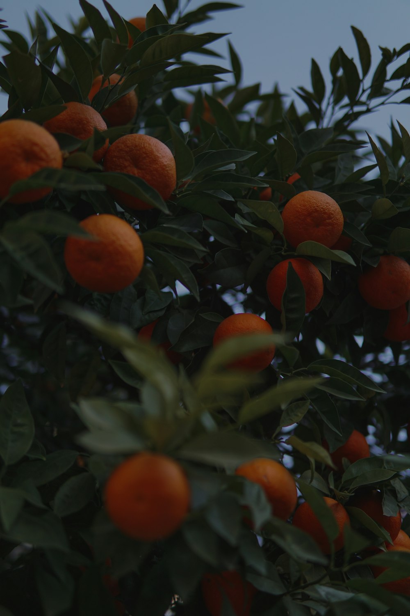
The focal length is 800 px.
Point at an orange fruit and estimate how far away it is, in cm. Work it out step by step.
Location: (147, 496)
Edges: (134, 538), (161, 454)
Span in pixels = √((161 − 134)² + (538 − 454)²) = 88 px
Physical span ≈ 6.7 cm
Depth = focal length × physical span ÷ span in pixels = 800 × 6.7 ÷ 88 = 60.9 cm
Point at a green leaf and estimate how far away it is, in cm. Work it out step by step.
Location: (225, 449)
Edges: (179, 449), (277, 451)
Span in pixels = √((277 − 179)² + (451 − 449)²) = 98 px
Physical span ≈ 7.8 cm
Depth = focal length × physical span ÷ span in pixels = 800 × 7.8 ÷ 98 = 63.7 cm
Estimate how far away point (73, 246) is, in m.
0.76
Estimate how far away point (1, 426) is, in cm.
80.7
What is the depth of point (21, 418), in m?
0.82
